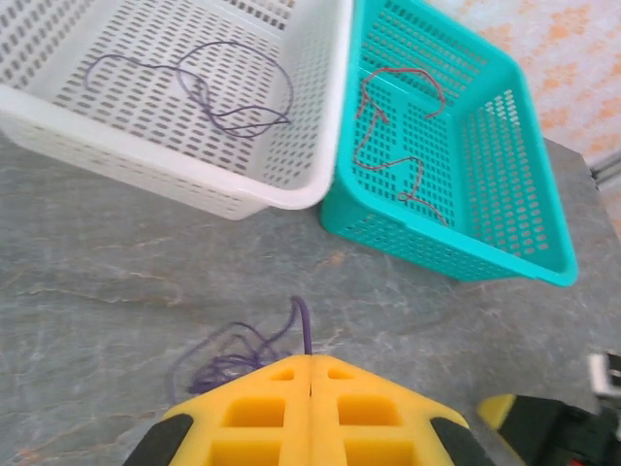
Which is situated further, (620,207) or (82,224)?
(620,207)

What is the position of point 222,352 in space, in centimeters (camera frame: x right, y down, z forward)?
(-6.4, 9.1, 29.1)

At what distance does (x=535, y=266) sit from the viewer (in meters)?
0.330

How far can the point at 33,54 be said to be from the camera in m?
0.299

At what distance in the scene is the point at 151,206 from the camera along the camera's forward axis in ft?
1.043

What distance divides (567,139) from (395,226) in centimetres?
59.4

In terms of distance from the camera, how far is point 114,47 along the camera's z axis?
1.200ft

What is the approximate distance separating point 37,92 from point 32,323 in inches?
7.36

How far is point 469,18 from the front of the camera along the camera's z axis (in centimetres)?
51.4

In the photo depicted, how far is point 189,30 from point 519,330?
50.8 centimetres

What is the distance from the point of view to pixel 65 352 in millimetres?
249

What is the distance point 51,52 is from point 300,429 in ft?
1.258

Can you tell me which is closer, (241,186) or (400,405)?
(400,405)

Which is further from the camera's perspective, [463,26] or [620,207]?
[620,207]

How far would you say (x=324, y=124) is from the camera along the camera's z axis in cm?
29.8

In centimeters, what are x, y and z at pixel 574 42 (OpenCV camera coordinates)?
(38.6, -27.5, 54.3)

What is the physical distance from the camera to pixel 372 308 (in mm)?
368

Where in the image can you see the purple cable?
(306, 327)
